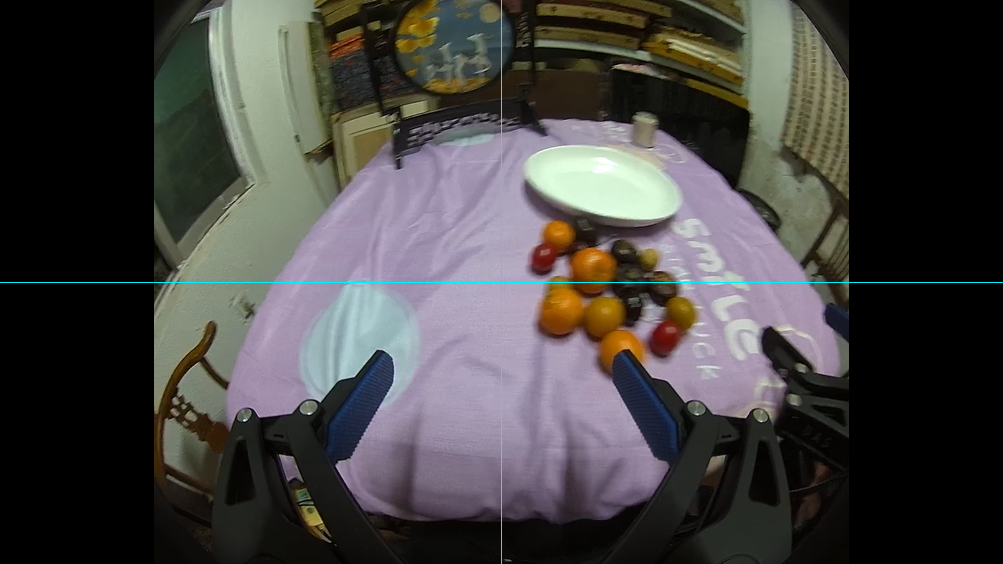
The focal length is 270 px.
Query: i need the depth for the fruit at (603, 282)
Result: around 24 centimetres
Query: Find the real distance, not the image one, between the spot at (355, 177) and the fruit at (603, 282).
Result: around 56 centimetres
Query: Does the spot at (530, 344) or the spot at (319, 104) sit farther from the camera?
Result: the spot at (319, 104)
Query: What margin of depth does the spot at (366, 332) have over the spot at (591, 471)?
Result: around 9 centimetres
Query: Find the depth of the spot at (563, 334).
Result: around 23 centimetres
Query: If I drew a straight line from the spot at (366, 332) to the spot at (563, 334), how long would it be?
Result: around 19 centimetres
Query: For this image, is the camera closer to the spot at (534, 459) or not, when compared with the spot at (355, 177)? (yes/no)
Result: yes
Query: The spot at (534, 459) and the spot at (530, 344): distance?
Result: around 10 centimetres
